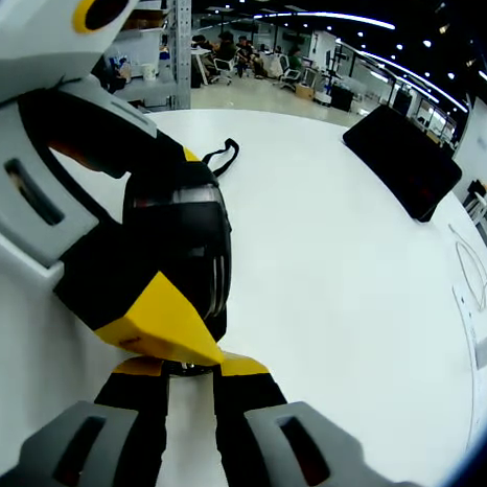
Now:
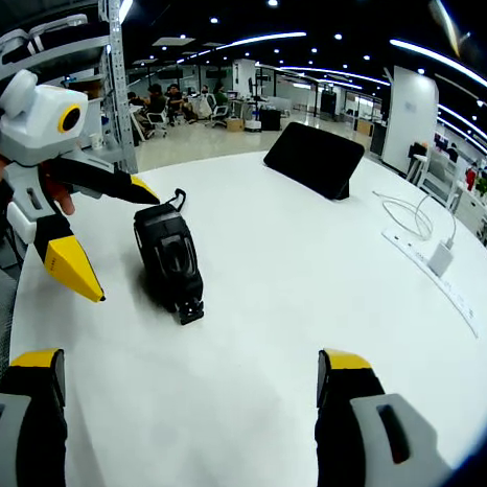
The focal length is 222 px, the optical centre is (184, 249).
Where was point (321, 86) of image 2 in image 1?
[398, 83]
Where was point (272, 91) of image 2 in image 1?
[348, 71]
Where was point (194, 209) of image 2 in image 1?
[247, 173]
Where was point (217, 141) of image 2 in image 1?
[283, 103]
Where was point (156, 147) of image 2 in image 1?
[217, 94]
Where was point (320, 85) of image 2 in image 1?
[397, 82]
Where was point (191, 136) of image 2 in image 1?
[256, 91]
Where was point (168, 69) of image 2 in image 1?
[244, 22]
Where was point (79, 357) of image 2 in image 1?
[27, 366]
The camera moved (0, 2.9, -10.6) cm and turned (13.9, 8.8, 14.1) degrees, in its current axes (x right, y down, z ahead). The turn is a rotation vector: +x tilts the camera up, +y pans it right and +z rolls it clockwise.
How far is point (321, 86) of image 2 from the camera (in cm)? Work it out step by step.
In image 1: (398, 83)
Lens distortion: too large to triangulate
Depth ≈ 379.6 cm
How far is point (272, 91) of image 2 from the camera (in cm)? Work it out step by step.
In image 1: (348, 71)
Lens distortion: too large to triangulate
Depth ≈ 436.0 cm
